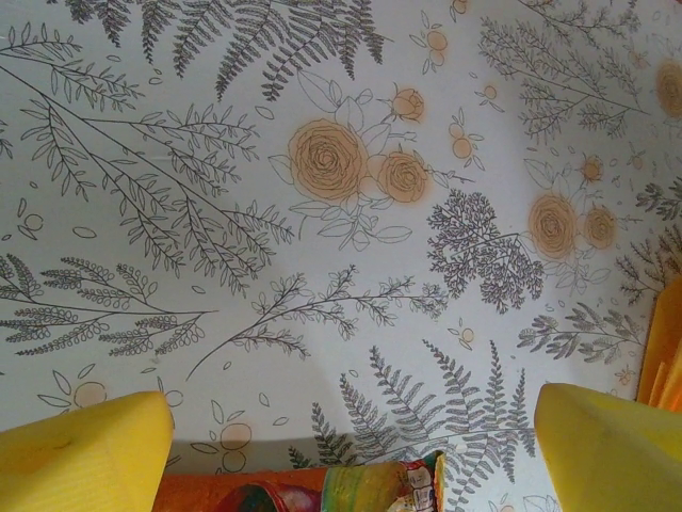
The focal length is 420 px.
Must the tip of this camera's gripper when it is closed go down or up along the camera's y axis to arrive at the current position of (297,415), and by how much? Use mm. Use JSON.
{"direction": "down", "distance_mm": 36}

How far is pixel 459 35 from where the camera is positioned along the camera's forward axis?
0.776 feet

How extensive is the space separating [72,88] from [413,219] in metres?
0.159

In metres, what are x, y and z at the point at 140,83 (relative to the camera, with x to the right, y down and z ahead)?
(-0.084, -0.071, 0.170)

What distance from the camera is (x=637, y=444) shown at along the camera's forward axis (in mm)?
64

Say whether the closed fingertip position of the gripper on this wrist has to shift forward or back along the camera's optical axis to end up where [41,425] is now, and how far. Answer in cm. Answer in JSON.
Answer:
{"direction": "back", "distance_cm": 1.8}

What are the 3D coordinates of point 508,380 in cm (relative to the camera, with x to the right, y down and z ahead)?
(9.1, 6.9, 23.0)

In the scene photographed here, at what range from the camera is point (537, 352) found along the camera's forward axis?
0.239 metres

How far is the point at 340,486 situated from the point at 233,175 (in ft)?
0.448

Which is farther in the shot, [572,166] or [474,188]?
[572,166]

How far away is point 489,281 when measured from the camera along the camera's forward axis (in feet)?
0.755

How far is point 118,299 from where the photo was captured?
161mm

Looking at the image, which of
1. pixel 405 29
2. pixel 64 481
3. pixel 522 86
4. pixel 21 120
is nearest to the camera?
pixel 64 481

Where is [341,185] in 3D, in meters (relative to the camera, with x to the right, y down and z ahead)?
(-0.002, -0.035, 0.201)

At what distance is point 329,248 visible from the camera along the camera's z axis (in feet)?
0.643

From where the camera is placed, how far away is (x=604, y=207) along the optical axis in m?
0.272

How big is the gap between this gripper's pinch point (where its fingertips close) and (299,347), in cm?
9.6

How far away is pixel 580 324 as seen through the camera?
0.833ft

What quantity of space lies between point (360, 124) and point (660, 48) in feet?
0.874

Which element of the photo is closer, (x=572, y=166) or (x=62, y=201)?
(x=62, y=201)

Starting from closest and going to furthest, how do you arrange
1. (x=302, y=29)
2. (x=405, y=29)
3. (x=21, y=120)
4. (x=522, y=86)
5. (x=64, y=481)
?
(x=64, y=481)
(x=21, y=120)
(x=302, y=29)
(x=405, y=29)
(x=522, y=86)

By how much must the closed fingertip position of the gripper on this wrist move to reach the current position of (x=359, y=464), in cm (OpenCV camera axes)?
(0.5, 6.2, 9.9)

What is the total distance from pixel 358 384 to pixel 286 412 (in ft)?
0.118

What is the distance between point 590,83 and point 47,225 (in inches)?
12.62

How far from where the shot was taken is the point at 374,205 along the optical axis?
207mm

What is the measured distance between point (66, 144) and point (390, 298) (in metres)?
0.152
